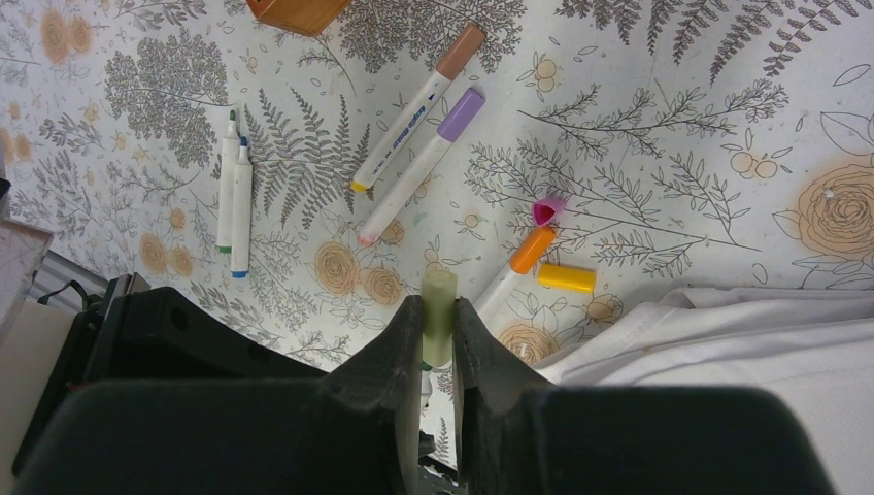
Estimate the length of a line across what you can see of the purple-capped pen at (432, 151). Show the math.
Physical size ≈ 11.9 cm
Edges: (362, 243), (477, 94)
Size in the image = √((477 − 362)² + (243 − 94)²) = 188 px
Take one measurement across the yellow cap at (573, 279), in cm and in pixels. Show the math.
Physical size ≈ 3.0 cm
Edges: (538, 273), (594, 283)
Size in the image = √((594 − 538)² + (283 − 273)²) = 57 px
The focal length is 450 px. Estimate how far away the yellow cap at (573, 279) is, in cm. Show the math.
Distance from the camera = focal length × physical size / size in the image = 450 × 3.0 / 57 = 23.7 cm
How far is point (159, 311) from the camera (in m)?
0.14
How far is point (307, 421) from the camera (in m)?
0.04
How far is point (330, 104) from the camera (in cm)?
29.8
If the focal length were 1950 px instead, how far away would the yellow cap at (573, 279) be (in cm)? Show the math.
Distance from the camera = focal length × physical size / size in the image = 1950 × 3.0 / 57 = 102.6 cm
